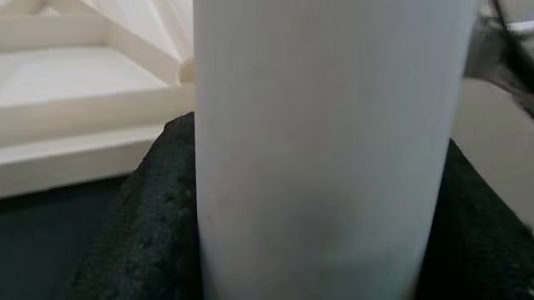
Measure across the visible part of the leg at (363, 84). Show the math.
Actual size ≈ 3.6 cm
Edges: (197, 84), (459, 84)
Apparent size = 459 − 197 = 262 px
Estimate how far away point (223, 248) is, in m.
0.060
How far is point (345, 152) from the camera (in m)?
0.054
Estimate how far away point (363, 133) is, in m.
0.054
